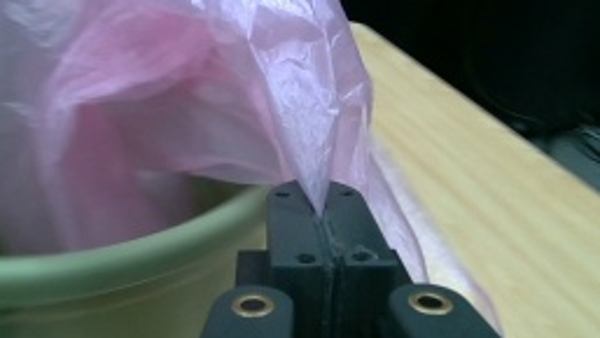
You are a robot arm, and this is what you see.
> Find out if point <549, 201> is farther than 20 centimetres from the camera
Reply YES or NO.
YES
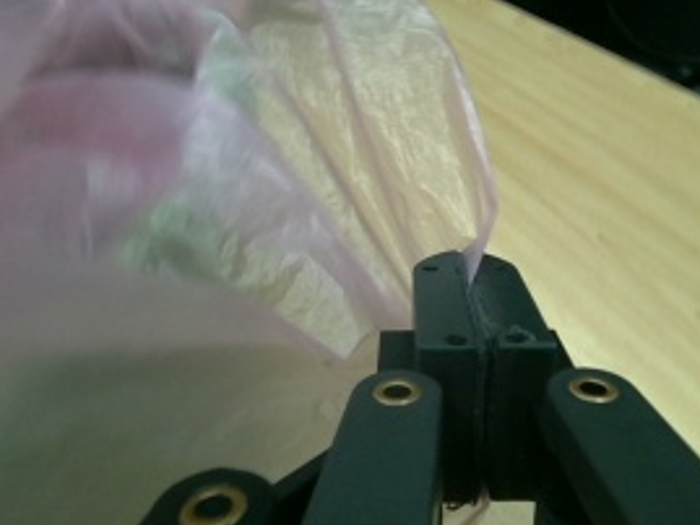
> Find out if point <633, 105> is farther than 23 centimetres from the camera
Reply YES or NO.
YES
